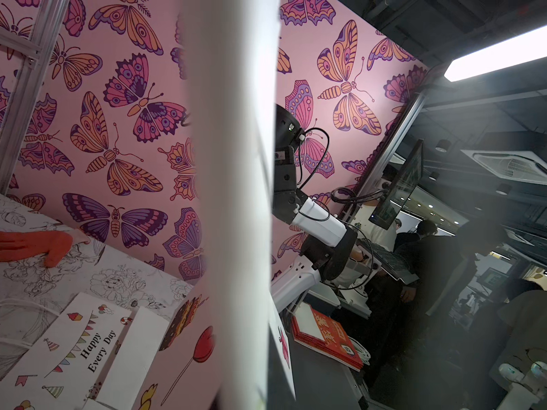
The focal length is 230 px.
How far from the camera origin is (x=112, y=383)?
385 mm

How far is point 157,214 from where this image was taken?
718 millimetres

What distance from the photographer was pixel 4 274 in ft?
1.432

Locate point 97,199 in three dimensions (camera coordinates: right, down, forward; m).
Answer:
(-0.553, -0.017, 0.680)

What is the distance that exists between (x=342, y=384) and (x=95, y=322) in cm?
59.3

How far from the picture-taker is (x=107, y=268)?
603 mm

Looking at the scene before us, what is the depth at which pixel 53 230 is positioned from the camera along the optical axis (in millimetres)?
583

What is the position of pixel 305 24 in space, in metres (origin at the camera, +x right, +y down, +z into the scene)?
(0.089, -0.487, 0.662)

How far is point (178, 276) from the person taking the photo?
0.775 meters

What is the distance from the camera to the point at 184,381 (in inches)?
2.46

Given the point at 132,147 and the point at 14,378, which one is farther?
the point at 132,147

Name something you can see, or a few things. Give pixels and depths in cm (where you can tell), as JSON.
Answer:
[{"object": "blurred white band", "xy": [232, 213]}, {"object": "red glove", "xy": [26, 245], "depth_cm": 50.9}]

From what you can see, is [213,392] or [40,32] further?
[40,32]

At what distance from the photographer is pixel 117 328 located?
481 mm

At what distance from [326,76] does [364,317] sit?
1151 mm

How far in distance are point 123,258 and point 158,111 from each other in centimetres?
42.6

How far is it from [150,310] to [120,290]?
0.092m

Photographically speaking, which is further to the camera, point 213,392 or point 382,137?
point 382,137
